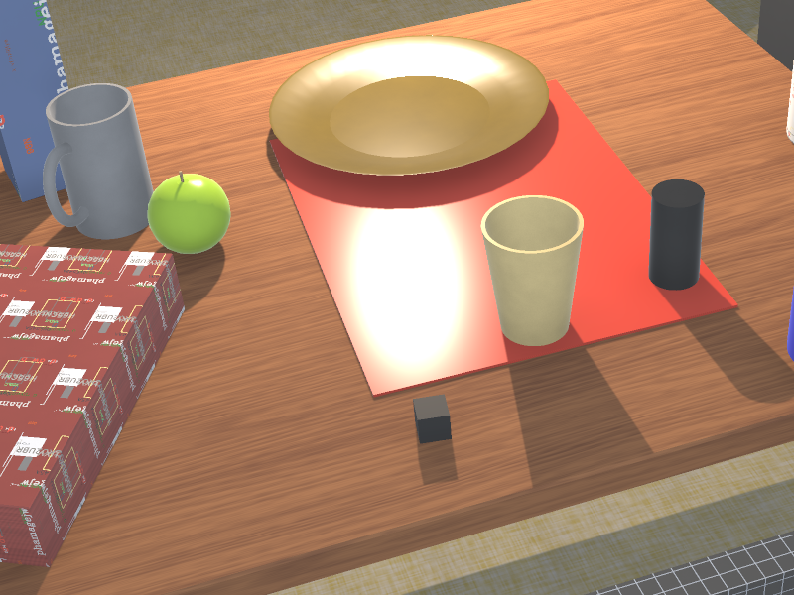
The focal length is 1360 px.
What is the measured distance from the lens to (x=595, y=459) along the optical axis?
91.8 centimetres

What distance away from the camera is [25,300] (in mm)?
1020

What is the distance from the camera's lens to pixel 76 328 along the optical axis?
98.8 cm

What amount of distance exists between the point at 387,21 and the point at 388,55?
148.5 centimetres

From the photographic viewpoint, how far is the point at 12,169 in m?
1.21

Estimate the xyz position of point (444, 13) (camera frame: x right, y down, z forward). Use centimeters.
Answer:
(9.8, -59.1, 282.9)

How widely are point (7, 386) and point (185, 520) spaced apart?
16.0 centimetres

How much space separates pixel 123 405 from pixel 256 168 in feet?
1.12

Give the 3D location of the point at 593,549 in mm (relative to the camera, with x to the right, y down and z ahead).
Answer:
(236, 305, 1641)

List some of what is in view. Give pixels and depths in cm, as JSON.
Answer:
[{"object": "cylinder", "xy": [676, 234], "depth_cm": 102.1}, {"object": "cube", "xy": [432, 418], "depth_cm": 93.1}]

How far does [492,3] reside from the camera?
112.09 inches

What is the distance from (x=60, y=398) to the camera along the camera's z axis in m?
0.93

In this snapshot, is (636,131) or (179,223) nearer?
(179,223)

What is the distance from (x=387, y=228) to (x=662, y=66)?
36.9 cm

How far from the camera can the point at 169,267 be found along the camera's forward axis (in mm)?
1050

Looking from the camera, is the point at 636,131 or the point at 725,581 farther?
the point at 636,131

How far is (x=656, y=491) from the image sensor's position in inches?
67.27

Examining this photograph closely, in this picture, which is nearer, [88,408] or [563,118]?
[88,408]
